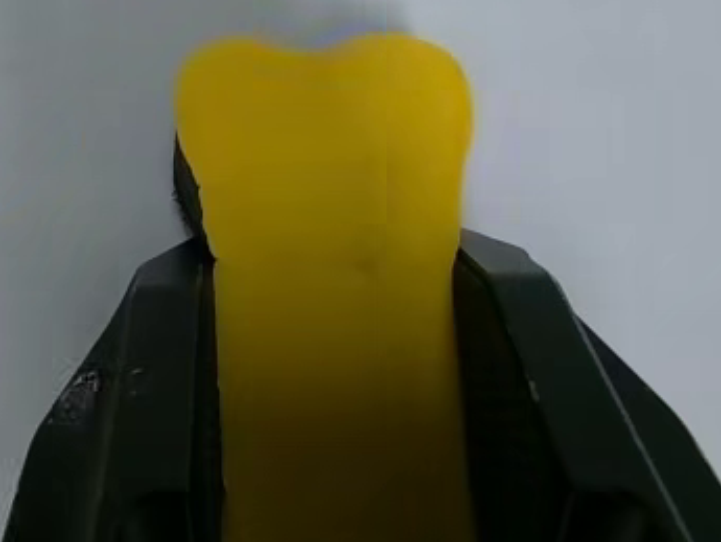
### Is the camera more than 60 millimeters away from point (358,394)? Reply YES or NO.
YES

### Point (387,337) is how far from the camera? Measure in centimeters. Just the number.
8.1

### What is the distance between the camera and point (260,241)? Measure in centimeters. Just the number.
8.1

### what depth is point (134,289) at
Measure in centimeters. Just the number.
7.9

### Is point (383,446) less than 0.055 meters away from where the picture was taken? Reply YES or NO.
NO

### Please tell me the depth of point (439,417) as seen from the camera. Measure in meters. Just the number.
0.080

